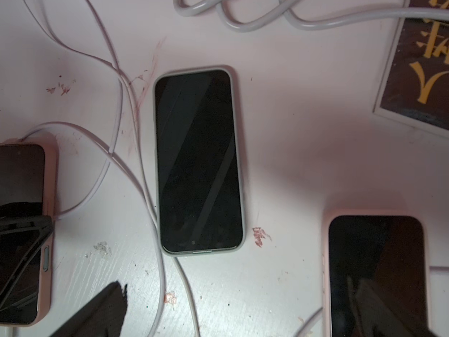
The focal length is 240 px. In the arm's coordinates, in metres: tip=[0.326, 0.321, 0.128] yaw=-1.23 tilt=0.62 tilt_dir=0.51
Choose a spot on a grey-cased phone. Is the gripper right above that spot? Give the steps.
Grey-cased phone: at (199, 160)
Spot straight below the gripper: (253, 242)
Gap right in the image ≈ -0.047 m
Gap up in the image ≈ 0.065 m
Image right, in the arm's axes = (cos(yaw), sin(yaw)) = (cos(-1.23), sin(-1.23)) = (0.334, -0.942)
Image up, in the arm's axes = (-sin(yaw), cos(yaw)) = (0.942, 0.334)
Move = gap right * image right + gap up * image up = -0.047 * (0.334, -0.942) + 0.065 * (0.942, 0.334) = (0.046, 0.066) m
New position = tip + move = (0.326, 0.321) + (0.046, 0.066) = (0.372, 0.387) m
Distance to move = sqrt(0.046^2 + 0.066^2) = 0.080 m
Lined up (within 0.02 m)? 0.080 >= 0.02, so no
